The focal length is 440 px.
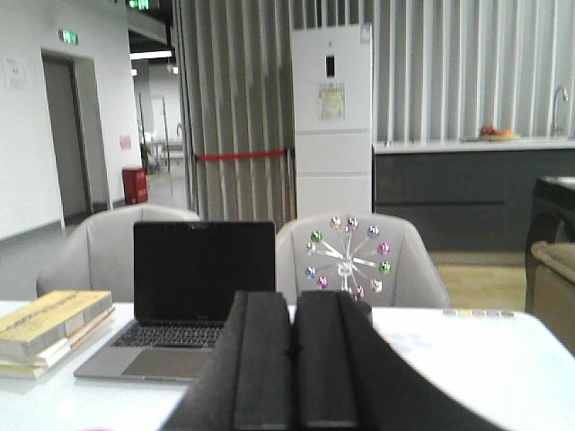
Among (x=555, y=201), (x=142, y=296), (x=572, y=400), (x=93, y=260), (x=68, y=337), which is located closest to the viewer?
(x=572, y=400)

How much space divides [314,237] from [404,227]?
35.2 cm

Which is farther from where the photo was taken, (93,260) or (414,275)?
(93,260)

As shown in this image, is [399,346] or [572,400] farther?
[399,346]

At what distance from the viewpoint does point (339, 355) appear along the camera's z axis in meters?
0.091

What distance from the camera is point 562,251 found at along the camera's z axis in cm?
151.9

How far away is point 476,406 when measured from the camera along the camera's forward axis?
0.623 m

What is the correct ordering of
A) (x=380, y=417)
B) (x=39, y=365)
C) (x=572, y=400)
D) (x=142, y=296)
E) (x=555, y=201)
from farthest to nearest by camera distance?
(x=555, y=201) > (x=142, y=296) > (x=39, y=365) > (x=572, y=400) > (x=380, y=417)

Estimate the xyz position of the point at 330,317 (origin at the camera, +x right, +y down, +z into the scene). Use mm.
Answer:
(11, 27, 105)

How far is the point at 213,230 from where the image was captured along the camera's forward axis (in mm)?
895

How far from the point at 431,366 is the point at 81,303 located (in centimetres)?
65.5

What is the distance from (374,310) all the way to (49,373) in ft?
2.016

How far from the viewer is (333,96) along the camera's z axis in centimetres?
325.0

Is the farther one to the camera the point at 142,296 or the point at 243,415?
the point at 142,296

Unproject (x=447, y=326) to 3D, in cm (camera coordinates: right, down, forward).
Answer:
(31.2, 23.3, 85.4)

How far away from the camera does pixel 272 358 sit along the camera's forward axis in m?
0.089

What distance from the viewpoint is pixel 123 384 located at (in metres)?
0.708

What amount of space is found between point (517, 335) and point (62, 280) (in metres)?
1.121

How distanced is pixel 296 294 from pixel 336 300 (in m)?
1.033

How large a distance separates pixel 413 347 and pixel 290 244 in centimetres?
44.1

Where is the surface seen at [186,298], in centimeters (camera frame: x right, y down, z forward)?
(-20.2, 19.1, 90.7)

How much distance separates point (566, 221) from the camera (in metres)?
1.844

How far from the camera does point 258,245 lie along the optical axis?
88.2 cm
